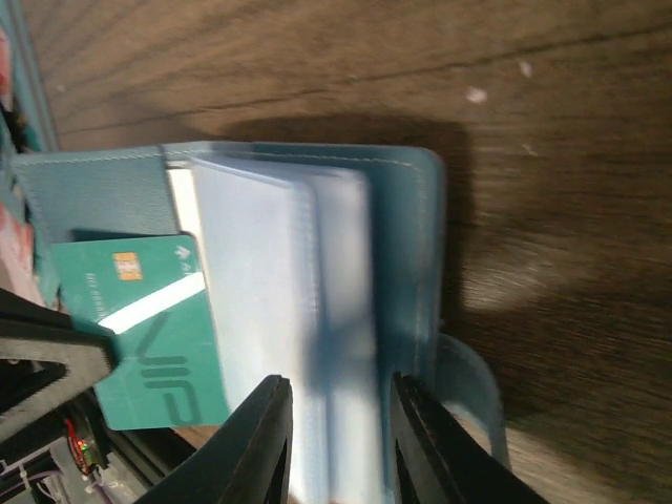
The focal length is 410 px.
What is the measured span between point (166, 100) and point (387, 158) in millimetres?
99

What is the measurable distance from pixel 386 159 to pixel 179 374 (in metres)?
0.125

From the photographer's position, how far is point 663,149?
2.38 inches

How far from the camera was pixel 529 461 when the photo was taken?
0.091 metres

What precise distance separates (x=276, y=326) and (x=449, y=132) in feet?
0.205

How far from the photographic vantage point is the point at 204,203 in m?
0.129

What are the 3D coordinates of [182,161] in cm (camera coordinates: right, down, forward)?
(-4.9, -2.9, 13.1)

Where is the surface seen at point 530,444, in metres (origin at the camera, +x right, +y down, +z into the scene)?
(0.044, 0.043, 0.090)

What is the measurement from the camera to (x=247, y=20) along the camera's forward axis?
10.7cm

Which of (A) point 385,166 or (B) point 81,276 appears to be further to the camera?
(B) point 81,276

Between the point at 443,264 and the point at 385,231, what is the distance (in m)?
0.015

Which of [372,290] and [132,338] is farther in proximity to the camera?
[132,338]

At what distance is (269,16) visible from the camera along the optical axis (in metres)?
0.102

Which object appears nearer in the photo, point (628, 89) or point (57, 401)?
point (628, 89)

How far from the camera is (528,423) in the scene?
0.089 metres

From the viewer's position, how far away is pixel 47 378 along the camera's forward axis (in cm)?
16.0

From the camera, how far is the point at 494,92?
73 millimetres
